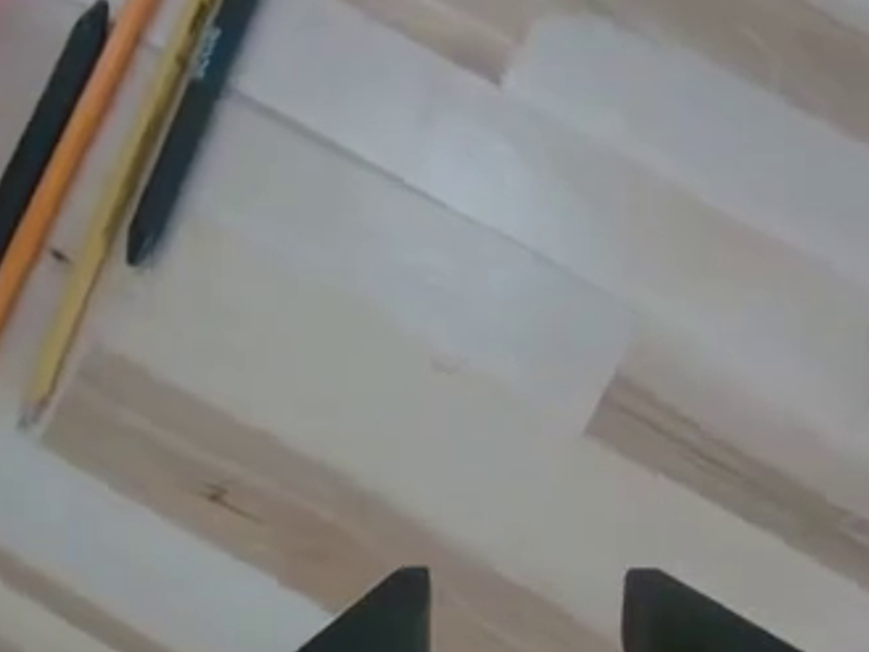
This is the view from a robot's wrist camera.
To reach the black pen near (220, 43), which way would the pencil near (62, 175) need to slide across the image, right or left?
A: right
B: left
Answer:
A
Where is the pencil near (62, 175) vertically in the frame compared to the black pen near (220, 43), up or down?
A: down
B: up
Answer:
A
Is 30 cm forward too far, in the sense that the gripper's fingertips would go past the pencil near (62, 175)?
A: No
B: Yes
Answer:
B
